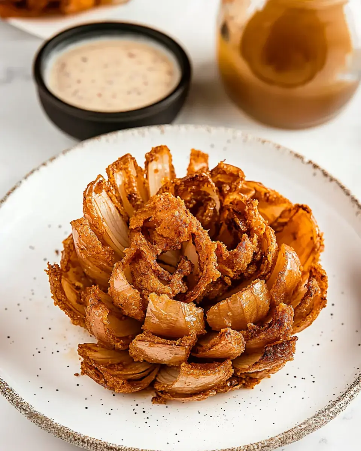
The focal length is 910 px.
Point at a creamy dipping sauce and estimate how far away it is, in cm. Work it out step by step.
Location: (113, 75)
Edge pixels: (46, 78), (179, 74)
Size in the image = √((179 − 46)² + (78 − 74)²) = 133 px
Actual size ≈ 8.5 cm
Distance = focal length × actual size / size in the image = 910 × 8.5 / 133 = 58.2 cm
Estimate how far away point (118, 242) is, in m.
0.398
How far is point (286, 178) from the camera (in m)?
0.485
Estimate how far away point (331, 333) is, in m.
0.419
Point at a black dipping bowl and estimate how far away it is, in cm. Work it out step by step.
Location: (110, 121)
Edge pixels: (38, 88), (190, 79)
Size in the image = √((190 − 38)² + (88 − 79)²) = 152 px
Actual size ≈ 9.1 cm
Distance = focal length × actual size / size in the image = 910 × 9.1 / 152 = 54.5 cm
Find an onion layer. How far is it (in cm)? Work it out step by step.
Location: (241, 308)
Edge pixels: (209, 324), (269, 293)
Size in the image = √((269 − 209)² + (324 − 293)²) = 68 px
Actual size ≈ 2.8 cm
Distance = focal length × actual size / size in the image = 910 × 2.8 / 68 = 37.5 cm
